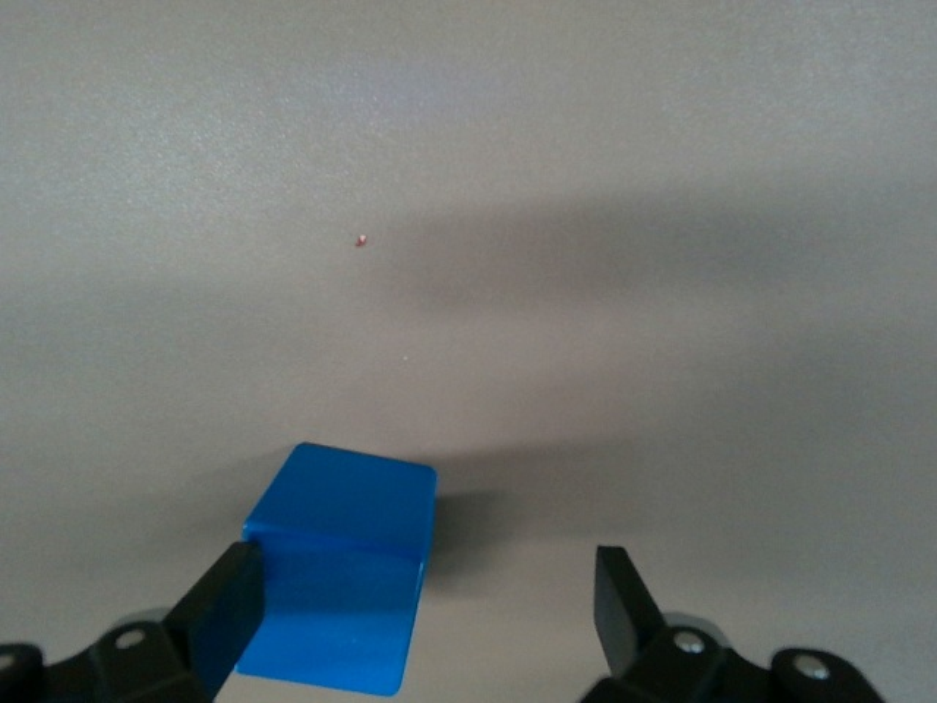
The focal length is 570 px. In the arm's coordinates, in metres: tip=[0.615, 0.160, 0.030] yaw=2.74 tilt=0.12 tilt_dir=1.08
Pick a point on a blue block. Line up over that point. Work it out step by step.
Blue block: at (346, 566)
Spot straight below the gripper: (434, 560)
Error right in the picture ~ -0.023 m
Error up in the picture ~ 0.005 m
Picture right, in the arm's axes = (cos(yaw), sin(yaw)) = (cos(2.74), sin(2.74)) = (-0.920, 0.391)
Picture up, in the arm's axes = (-sin(yaw), cos(yaw)) = (-0.391, -0.920)
Move = error right * picture right + error up * picture up = -0.023 * (-0.920, 0.391) + 0.005 * (-0.391, -0.920) = (0.019, -0.014) m
Goal = tip + move = (0.615, 0.160) + (0.019, -0.014) = (0.634, 0.146) m
Length of the move = sqrt(0.019**2 + (-0.014)**2) = 0.024 m
Lined up already (within 0.02 m)? 0.024 >= 0.02, so no
